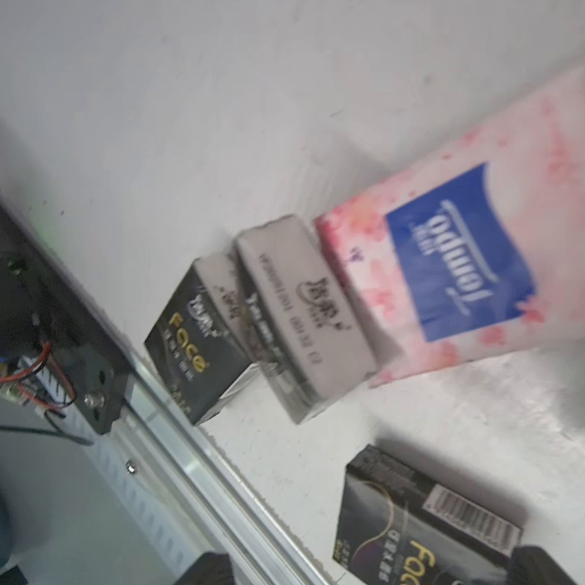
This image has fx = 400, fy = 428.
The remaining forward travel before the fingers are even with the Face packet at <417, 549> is 2.8cm.
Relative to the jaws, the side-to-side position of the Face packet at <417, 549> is 2.2cm right.
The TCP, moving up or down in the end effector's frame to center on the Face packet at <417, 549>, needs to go 3.3cm down.
